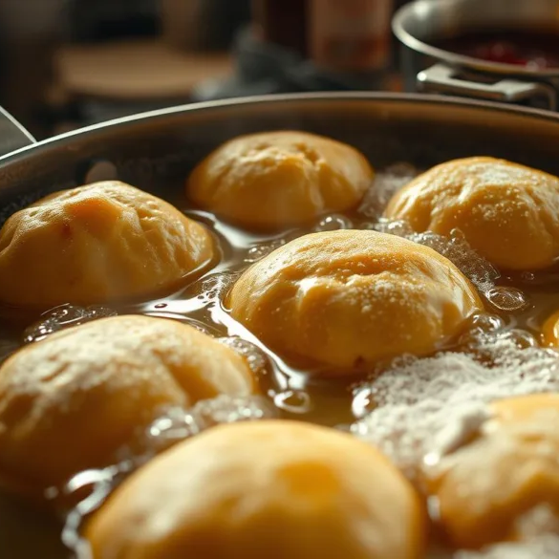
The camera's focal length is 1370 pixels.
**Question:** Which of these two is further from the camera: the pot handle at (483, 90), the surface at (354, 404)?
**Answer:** The pot handle at (483, 90), I'd say.

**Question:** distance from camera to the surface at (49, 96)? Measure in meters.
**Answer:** That's 1.137 m.

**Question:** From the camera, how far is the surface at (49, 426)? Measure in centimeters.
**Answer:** The depth is 58.5 cm.

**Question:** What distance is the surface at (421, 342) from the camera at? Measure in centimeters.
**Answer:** Close to 65.3 cm.

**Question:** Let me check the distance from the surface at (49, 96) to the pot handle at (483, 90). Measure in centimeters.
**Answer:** approx 49.2 cm

